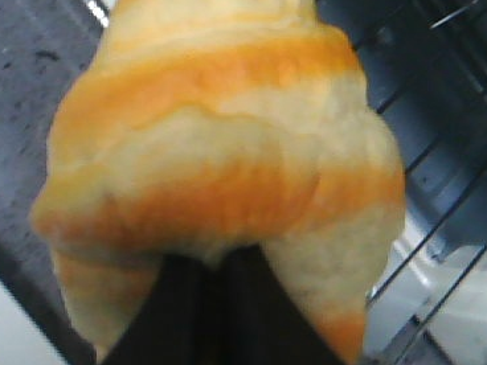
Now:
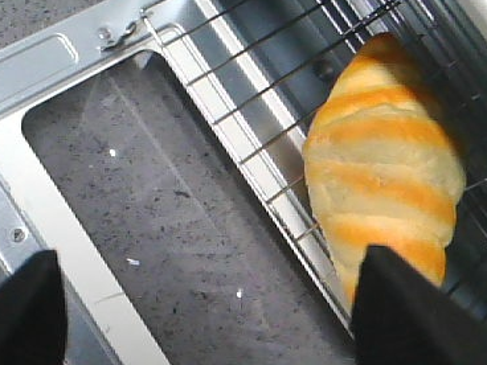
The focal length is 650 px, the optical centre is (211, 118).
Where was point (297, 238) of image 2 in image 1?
hidden
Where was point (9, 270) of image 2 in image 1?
out of view
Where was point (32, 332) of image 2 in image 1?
on the gripper
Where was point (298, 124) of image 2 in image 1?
out of view
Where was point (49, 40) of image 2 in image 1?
out of view
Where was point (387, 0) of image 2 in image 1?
out of view
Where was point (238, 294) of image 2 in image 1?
hidden
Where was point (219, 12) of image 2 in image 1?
out of view
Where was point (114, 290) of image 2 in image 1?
out of view
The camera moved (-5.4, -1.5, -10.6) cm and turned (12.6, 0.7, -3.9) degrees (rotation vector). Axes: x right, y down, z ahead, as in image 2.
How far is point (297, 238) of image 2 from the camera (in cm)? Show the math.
Match in image 1: hidden, so can't triangulate
Depth ≈ 35.1 cm
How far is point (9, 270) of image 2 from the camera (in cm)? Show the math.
Match in image 1: out of view, so can't triangulate
Depth ≈ 29.5 cm
